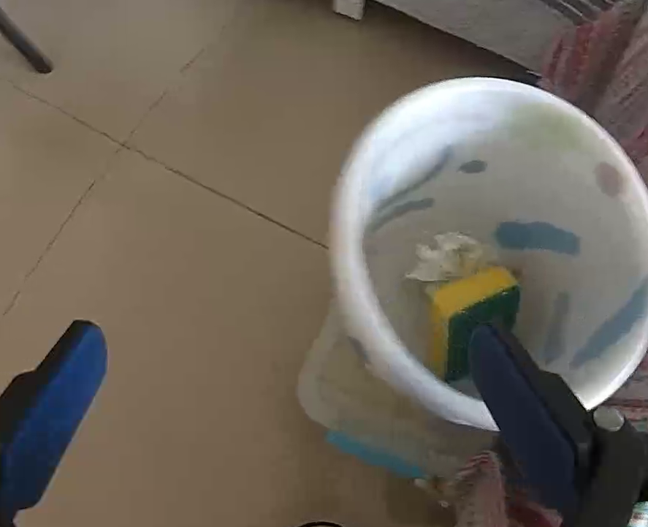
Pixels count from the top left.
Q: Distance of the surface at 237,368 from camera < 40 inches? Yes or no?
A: Yes.
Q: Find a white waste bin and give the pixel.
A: 496,151
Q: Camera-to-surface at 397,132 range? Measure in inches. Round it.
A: 9 inches.
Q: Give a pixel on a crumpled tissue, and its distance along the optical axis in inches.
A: 445,253, 14 inches
